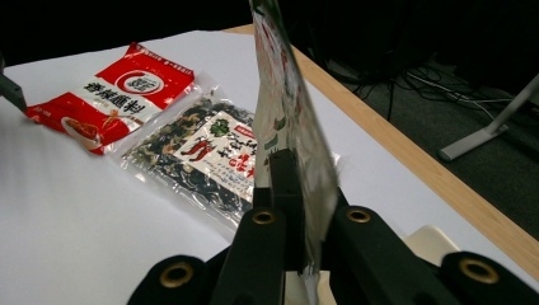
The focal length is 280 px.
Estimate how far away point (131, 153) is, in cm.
35.9
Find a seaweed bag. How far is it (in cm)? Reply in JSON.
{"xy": [190, 153], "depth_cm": 35.1}
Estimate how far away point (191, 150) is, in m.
0.354
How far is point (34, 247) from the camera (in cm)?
28.5
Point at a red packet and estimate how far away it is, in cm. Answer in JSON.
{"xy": [99, 111], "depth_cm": 40.4}
